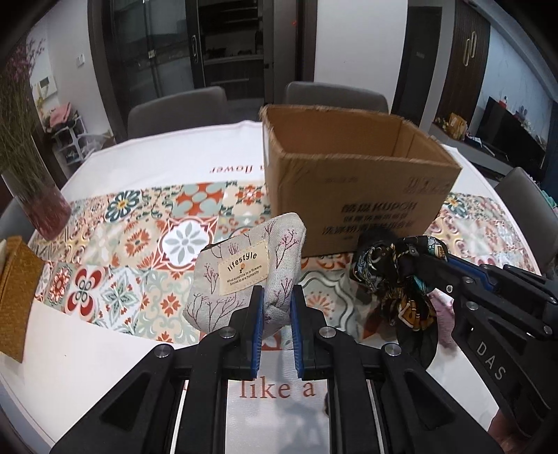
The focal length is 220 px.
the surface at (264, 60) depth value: 45.8 inches.
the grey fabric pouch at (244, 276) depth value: 5.8 inches.
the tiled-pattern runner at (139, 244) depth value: 11.9 inches.
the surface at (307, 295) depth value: 10.0 inches.
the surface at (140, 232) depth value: 12.5 inches.
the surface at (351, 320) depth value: 9.2 inches.
